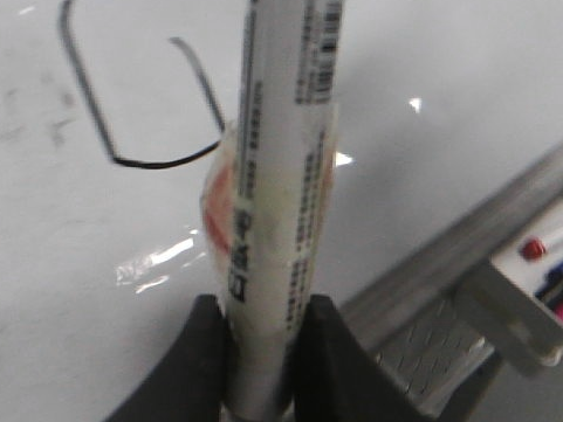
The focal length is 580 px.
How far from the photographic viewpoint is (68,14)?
0.568ft

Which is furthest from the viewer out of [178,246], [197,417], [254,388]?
[178,246]

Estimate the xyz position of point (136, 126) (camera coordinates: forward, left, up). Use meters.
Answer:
(0.180, 0.046, 0.027)

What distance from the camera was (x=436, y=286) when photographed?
0.758 ft

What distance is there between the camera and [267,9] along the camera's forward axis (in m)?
0.083

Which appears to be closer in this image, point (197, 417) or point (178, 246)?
point (197, 417)

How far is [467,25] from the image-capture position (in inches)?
10.38

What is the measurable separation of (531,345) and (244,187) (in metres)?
0.412

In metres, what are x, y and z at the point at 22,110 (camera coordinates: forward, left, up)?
(0.164, 0.075, 0.029)

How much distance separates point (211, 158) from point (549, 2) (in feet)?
0.701

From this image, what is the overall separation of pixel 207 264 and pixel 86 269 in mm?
39

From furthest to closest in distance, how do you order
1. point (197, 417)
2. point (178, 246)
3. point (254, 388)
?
1. point (178, 246)
2. point (254, 388)
3. point (197, 417)

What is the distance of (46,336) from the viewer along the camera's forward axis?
6.39 inches

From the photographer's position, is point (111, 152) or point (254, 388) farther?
point (111, 152)

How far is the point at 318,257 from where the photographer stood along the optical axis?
0.210m

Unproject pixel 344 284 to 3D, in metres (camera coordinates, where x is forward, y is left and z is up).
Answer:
(0.215, -0.023, -0.027)

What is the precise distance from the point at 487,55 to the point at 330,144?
0.642 feet

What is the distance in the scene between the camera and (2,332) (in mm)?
157

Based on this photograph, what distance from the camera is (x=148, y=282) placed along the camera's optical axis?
17.8cm

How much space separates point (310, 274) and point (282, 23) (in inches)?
1.99

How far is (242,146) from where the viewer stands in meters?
0.095

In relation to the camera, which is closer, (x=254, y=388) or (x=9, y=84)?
(x=254, y=388)

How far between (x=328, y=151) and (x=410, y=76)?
0.155 metres
